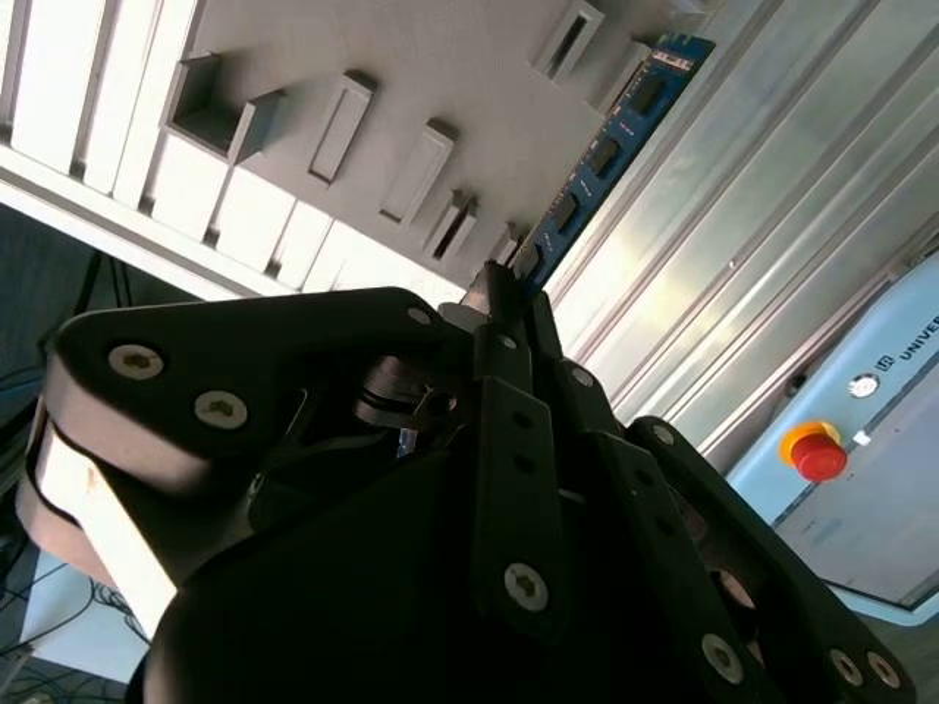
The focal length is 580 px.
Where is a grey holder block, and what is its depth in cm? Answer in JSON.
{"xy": [229, 132], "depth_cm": 29.8}
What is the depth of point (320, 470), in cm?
9.8
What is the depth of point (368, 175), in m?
0.317
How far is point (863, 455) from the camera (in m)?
0.374
